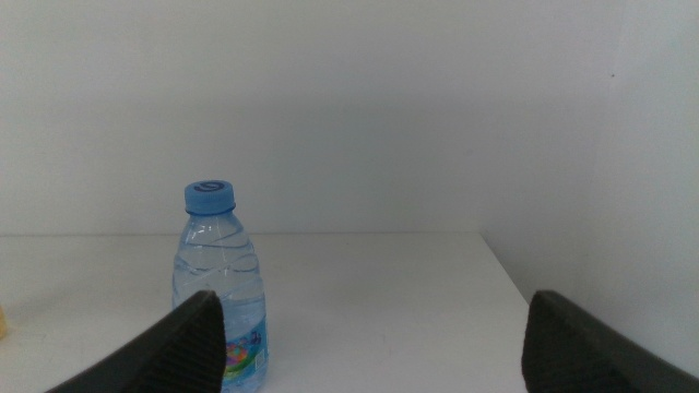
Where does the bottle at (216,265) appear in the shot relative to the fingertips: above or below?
Above.

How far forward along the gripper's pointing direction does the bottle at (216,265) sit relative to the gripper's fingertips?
Approximately 7.4 in.

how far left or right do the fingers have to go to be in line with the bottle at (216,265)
3.7 in to the left.

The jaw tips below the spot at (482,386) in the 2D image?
No.

